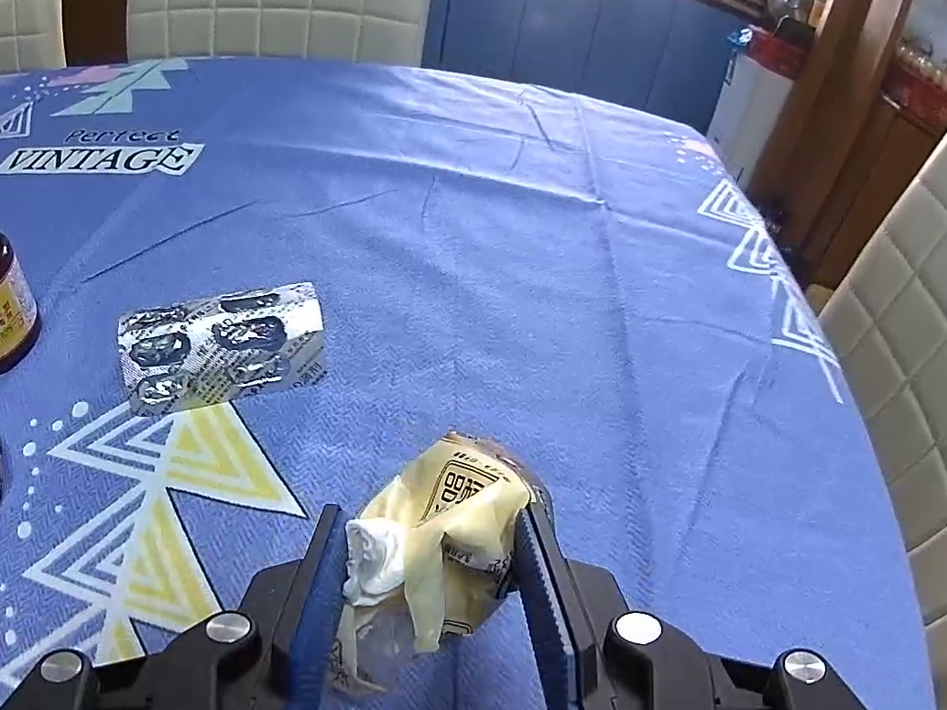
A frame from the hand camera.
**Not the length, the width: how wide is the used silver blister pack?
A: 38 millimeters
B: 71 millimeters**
A

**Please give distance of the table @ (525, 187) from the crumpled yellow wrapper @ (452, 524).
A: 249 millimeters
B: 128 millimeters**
A

